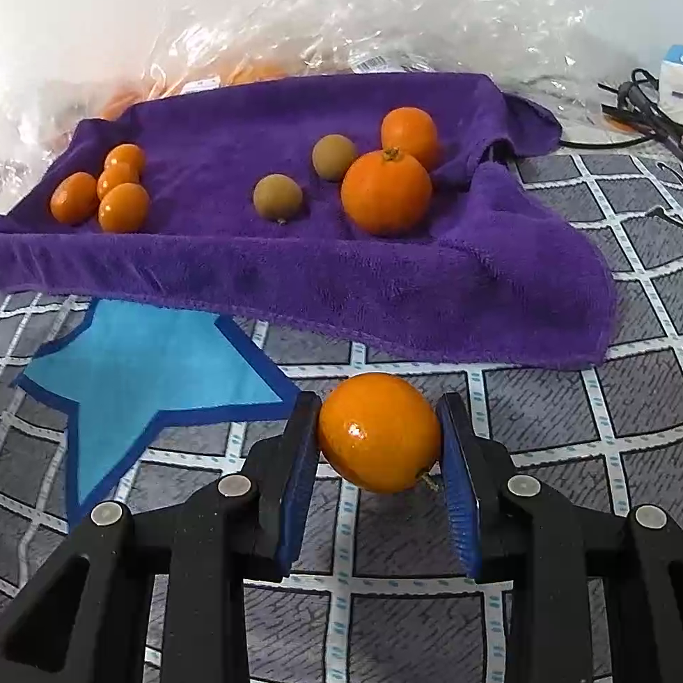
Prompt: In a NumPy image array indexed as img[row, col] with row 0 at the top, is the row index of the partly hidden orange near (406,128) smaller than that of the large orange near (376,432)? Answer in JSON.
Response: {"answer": "yes"}

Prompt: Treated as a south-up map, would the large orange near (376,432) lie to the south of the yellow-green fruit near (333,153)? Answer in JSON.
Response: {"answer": "no"}

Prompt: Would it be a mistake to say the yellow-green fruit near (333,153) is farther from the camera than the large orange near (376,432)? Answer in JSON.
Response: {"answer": "no"}

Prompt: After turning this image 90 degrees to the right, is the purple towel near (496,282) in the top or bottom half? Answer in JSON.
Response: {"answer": "bottom"}

